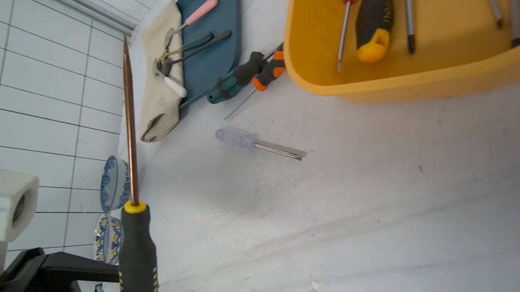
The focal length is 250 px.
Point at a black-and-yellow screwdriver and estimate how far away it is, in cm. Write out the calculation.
Position in the image: (375, 18)
Opposite edges: (362, 1), (393, 6)
Size in the image = sqrt((393 - 362)^2 + (6 - 1)^2) = 31 px
Actual size ≈ 2.4 cm
Depth = focal length * actual size / size in the image = 250 * 2.4 / 31 = 19.4 cm
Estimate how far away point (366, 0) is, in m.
0.199
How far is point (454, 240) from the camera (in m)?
0.163
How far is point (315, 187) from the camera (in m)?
0.241
